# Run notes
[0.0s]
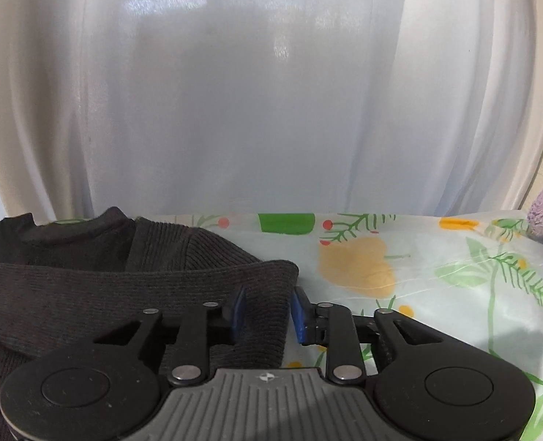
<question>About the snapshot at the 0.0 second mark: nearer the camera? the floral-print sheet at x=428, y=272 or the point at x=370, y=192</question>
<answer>floral-print sheet at x=428, y=272</answer>
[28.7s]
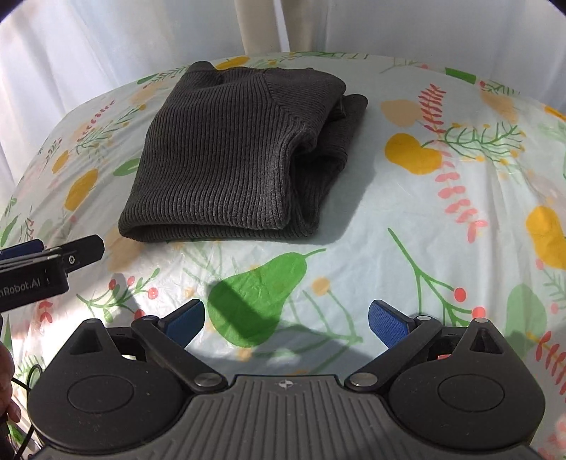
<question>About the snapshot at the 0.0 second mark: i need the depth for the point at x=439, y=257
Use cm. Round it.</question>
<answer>22</answer>
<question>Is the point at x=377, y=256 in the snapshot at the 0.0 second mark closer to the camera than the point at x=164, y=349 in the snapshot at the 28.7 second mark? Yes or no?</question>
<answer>No</answer>
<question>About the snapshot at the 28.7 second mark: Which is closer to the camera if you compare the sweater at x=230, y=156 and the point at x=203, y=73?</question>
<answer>sweater at x=230, y=156</answer>
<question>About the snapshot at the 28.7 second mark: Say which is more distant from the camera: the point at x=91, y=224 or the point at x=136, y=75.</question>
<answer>point at x=136, y=75</answer>
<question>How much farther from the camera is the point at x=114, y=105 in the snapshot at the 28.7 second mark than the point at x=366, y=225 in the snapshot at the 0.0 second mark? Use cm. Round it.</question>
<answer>12</answer>
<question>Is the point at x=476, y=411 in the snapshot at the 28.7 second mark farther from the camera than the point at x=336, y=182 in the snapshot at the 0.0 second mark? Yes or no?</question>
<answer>No</answer>
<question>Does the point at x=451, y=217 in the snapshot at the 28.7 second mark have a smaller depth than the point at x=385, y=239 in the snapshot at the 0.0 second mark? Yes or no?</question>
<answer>Yes</answer>
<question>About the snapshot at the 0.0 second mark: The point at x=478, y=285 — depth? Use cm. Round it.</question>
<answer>19</answer>
